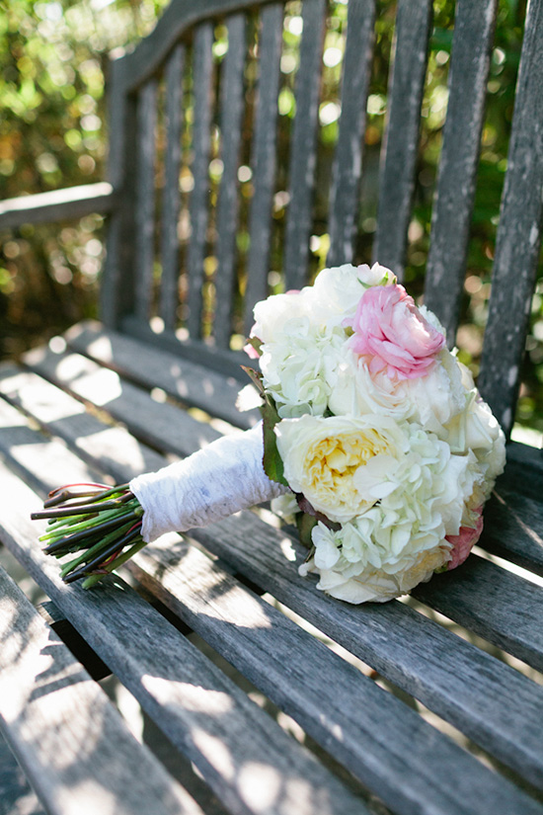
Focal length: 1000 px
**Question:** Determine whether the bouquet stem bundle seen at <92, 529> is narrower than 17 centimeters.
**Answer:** Yes.

